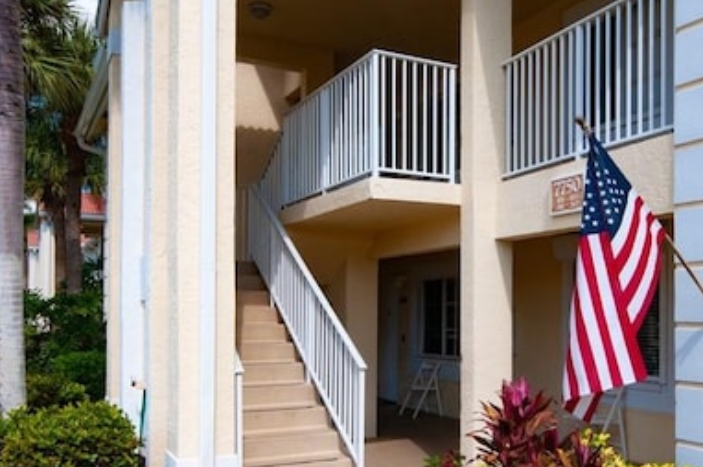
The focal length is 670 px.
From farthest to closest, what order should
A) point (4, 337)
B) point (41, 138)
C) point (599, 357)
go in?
1. point (41, 138)
2. point (4, 337)
3. point (599, 357)

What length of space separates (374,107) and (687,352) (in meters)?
3.56

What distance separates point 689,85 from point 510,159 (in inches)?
83.6

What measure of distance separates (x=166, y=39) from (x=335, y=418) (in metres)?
3.88

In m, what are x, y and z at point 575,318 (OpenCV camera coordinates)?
(1.47, 0.56, 4.29)

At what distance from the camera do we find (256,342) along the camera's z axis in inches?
291

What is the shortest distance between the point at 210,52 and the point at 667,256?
4.58 m

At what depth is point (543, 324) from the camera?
8472mm

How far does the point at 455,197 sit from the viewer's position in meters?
6.62

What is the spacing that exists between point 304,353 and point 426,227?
193 cm

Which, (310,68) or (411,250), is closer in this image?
(411,250)

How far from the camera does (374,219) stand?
7660 millimetres

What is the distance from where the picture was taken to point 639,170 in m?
5.05

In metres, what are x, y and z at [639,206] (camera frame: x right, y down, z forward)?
(1.87, -0.17, 4.26)

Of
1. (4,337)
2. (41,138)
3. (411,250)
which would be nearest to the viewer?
(4,337)

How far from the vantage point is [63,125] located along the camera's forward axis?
54.1 feet

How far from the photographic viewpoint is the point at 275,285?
26.6 ft

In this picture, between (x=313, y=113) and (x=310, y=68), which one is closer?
(x=313, y=113)

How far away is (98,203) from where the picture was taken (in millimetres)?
23512

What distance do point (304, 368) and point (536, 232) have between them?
9.43ft

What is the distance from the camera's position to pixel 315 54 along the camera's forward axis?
1047 centimetres

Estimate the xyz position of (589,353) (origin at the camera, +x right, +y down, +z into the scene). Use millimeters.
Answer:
(1533, 775, 4178)

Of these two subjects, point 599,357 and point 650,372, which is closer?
point 599,357
